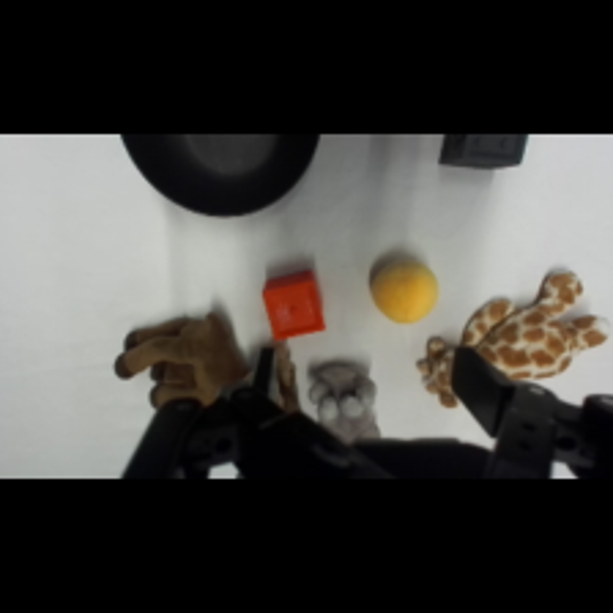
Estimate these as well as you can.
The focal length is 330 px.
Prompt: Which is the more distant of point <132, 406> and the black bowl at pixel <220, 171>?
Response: point <132, 406>

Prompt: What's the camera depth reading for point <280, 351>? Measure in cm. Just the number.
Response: 39.6

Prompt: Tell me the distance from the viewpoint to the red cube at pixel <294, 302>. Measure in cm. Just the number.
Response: 34.5

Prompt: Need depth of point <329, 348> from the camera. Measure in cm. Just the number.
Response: 41.8

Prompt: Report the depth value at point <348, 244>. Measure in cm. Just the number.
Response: 37.9

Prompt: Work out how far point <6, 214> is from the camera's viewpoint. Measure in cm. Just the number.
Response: 36.4

